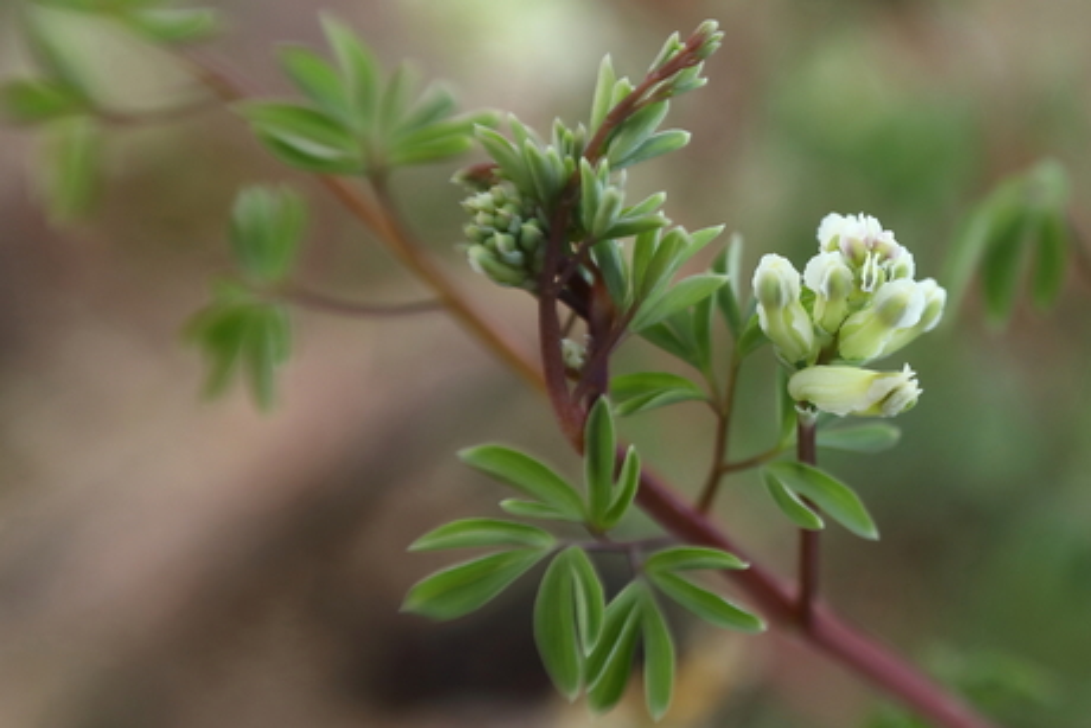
Give an estimate of the overall length of the thin stem at 807,534. Roughly is fine.
Probably 10 millimetres.

What's the actual width across the thin stem at 807,534? Roughly is fine.
About 1 millimetre.

